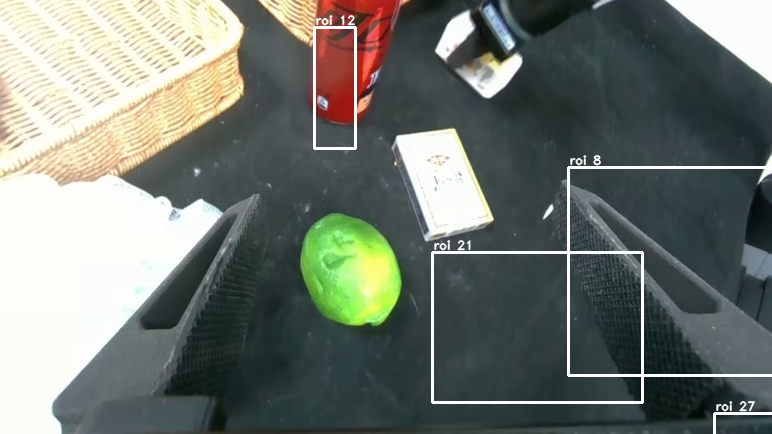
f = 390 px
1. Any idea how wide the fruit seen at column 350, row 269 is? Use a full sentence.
The fruit seen at column 350, row 269 is approximately 6.7 cm in width.
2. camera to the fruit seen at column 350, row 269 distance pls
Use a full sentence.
The distance between the camera and the fruit seen at column 350, row 269 comes out to 24.6 cm.
